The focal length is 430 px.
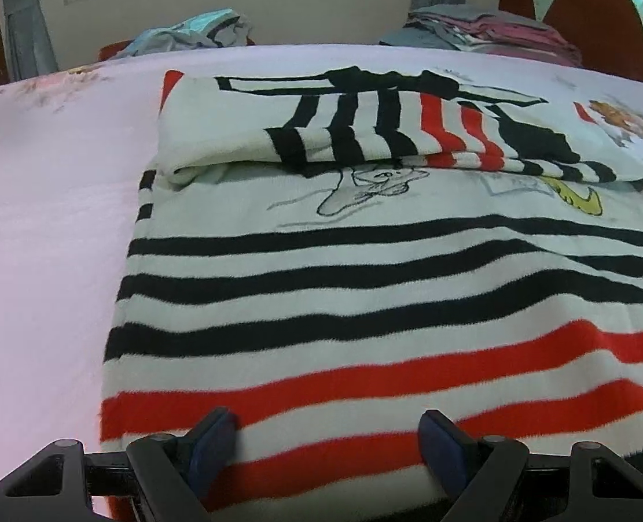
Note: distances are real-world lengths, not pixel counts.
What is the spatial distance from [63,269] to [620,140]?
589 millimetres

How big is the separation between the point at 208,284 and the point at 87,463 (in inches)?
5.14

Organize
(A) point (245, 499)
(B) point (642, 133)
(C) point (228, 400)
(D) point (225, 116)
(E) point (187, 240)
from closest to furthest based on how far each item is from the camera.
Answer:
(A) point (245, 499) < (C) point (228, 400) < (E) point (187, 240) < (D) point (225, 116) < (B) point (642, 133)

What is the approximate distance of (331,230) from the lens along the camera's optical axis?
24.6 centimetres

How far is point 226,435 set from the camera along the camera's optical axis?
12.9 cm

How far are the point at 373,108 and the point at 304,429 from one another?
0.943 ft

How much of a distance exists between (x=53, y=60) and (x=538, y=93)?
191.5cm

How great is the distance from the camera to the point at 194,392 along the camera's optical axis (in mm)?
160

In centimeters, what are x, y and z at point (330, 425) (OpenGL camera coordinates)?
(0.3, -6.0, -15.0)

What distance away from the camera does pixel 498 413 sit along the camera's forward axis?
6.06 inches

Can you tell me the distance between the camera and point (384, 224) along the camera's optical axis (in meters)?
0.25

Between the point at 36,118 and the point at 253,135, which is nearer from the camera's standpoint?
the point at 253,135

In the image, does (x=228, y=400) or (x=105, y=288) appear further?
(x=105, y=288)

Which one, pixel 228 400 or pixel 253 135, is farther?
pixel 253 135

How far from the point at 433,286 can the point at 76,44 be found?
2020 mm

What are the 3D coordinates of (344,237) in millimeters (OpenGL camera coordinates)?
(13, 13, -242)

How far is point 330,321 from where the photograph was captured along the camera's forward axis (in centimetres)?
19.2

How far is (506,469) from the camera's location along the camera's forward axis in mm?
79

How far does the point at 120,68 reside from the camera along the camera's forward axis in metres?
0.53

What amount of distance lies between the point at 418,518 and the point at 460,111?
0.34m

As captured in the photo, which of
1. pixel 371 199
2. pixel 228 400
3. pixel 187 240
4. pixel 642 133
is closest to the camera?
pixel 228 400

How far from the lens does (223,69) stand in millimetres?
494

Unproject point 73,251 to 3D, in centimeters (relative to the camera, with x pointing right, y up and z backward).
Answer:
(-14.6, 1.0, -22.7)
